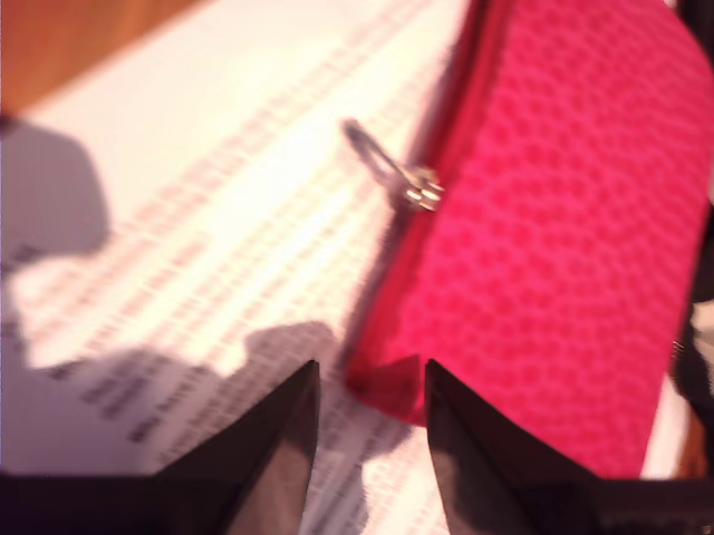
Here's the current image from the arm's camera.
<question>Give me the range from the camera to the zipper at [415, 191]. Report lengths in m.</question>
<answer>0.145 metres</answer>
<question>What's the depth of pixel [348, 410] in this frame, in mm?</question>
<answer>143 millimetres</answer>
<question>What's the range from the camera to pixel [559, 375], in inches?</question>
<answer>6.4 inches</answer>
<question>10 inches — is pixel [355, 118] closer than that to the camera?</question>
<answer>Yep</answer>
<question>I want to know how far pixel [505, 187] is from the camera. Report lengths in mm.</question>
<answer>150 millimetres</answer>
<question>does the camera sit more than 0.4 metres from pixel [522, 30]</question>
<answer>Nope</answer>
